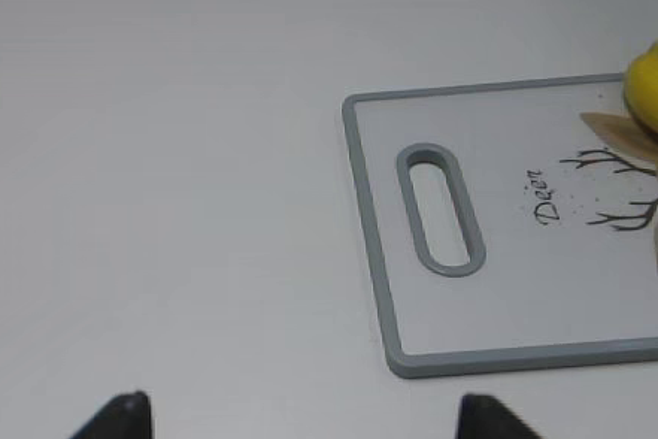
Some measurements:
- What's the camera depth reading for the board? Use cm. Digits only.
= 42.3
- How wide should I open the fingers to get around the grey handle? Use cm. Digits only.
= 4.0
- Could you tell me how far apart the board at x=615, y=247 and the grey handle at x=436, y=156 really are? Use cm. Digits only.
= 12.3
